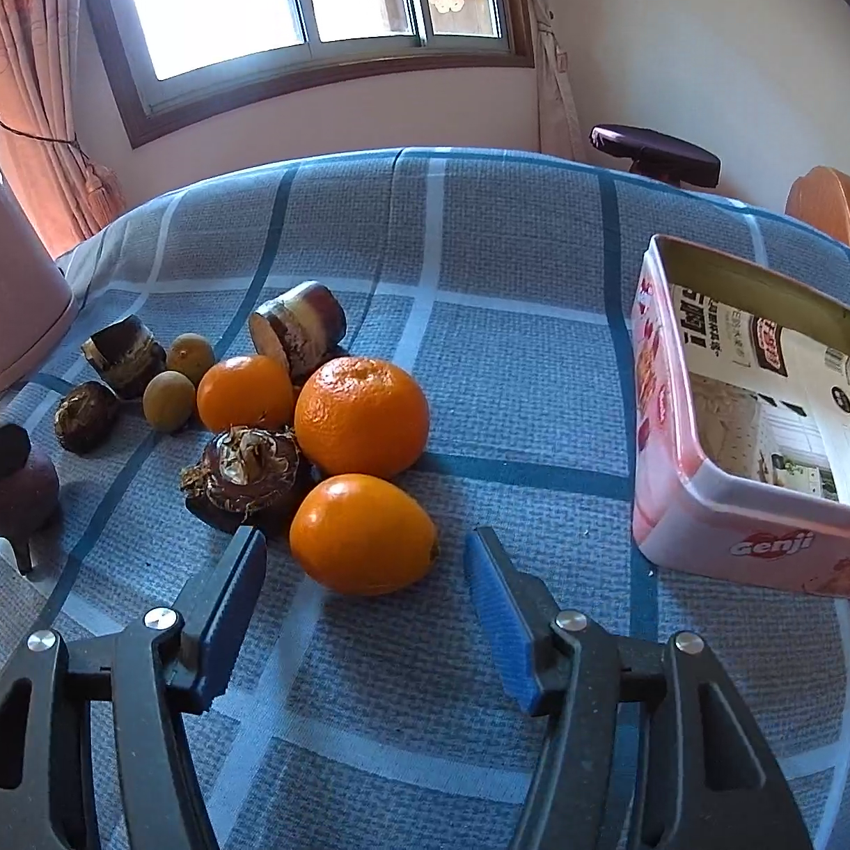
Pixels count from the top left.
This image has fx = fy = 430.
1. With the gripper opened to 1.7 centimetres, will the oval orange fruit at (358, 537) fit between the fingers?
no
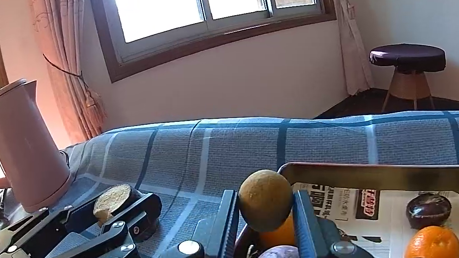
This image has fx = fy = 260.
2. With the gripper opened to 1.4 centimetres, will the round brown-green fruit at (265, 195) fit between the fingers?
no
